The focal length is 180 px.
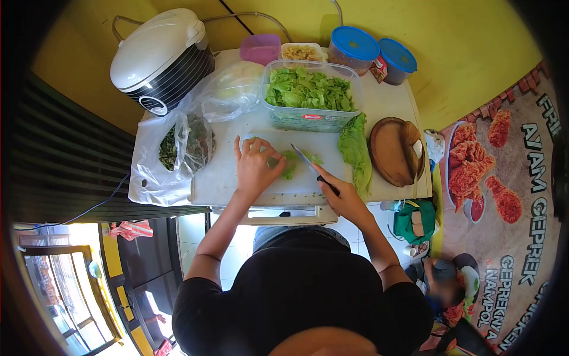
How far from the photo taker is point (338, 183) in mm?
356

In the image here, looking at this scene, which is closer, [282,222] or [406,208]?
[282,222]

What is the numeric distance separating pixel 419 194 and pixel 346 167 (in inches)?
9.71

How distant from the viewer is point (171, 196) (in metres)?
0.407

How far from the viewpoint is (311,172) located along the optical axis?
1.391 ft

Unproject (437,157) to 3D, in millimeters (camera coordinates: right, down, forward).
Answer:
(1318, -156, 1204)

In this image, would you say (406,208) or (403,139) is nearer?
(403,139)

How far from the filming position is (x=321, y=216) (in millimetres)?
443

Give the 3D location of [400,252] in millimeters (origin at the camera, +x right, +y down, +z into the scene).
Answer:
(975, 672, 1257)

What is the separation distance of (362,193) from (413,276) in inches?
50.33

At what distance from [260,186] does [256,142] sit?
0.313ft

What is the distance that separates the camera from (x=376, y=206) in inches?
53.70

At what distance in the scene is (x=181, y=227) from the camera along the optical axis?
1.290 m

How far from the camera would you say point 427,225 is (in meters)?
1.051

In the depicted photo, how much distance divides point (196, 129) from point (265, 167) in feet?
0.685

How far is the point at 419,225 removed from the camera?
1090mm

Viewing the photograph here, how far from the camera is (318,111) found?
340 millimetres

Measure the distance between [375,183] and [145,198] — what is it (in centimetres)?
63.8

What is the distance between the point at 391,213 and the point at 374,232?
121.2cm

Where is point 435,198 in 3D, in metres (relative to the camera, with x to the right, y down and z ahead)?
(1.296, 0.206, 1.202)
